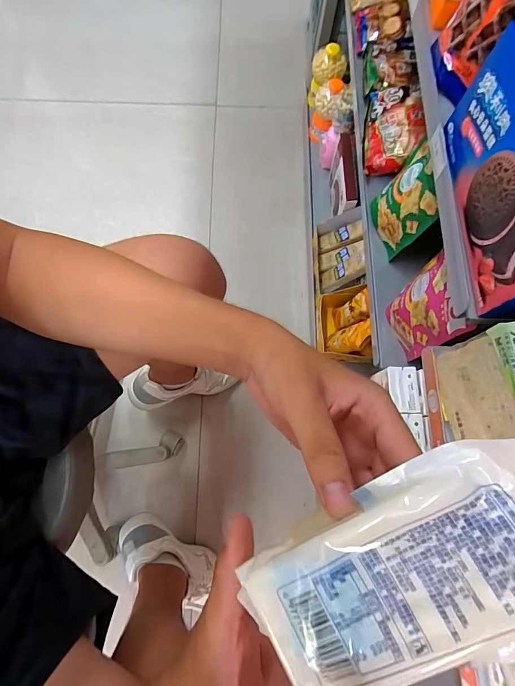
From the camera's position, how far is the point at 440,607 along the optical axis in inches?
5.12

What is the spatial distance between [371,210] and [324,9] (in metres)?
0.844

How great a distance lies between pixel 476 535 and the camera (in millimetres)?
130

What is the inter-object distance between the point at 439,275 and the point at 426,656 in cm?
40.0

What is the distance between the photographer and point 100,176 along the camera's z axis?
1.083m

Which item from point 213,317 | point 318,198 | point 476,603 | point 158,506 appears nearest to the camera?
point 476,603

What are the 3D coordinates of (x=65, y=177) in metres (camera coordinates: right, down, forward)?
(-0.591, -0.509, 1.100)

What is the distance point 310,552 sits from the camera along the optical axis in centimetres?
15.2

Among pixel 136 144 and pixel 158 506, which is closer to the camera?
pixel 158 506

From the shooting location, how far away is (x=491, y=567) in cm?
12.5

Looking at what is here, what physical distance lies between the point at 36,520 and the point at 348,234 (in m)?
0.778

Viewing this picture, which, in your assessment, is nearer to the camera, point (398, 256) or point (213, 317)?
point (213, 317)

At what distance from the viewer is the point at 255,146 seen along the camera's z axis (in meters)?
1.234

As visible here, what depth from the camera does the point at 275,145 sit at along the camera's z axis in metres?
1.225

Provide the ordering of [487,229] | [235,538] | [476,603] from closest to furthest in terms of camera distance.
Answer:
[476,603] < [235,538] < [487,229]

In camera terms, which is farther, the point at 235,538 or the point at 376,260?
the point at 376,260

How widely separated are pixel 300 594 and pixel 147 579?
0.571 metres

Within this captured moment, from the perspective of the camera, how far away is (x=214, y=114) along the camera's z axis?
3.880ft

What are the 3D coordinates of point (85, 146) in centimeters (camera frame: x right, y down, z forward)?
(-52.4, -59.9, 109.1)

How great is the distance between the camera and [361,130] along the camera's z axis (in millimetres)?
679

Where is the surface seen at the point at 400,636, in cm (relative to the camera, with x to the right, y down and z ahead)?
(5.3, 10.9, 13.3)

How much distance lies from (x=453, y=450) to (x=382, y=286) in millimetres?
537

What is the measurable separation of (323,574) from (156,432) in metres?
0.794
